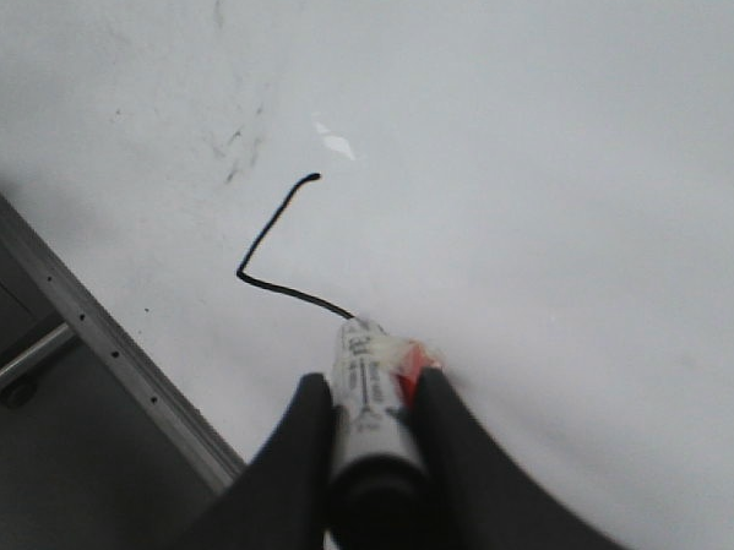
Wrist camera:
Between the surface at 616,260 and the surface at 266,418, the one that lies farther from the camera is the surface at 266,418.
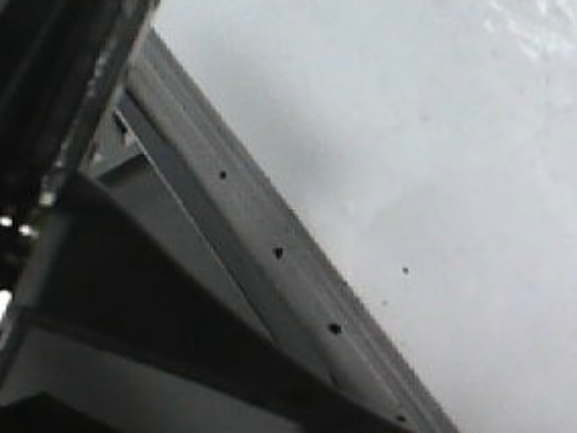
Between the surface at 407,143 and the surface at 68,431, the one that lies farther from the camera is the surface at 407,143.
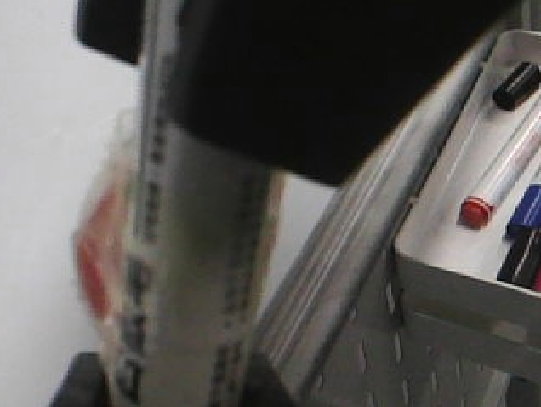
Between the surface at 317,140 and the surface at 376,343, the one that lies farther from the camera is the surface at 376,343.
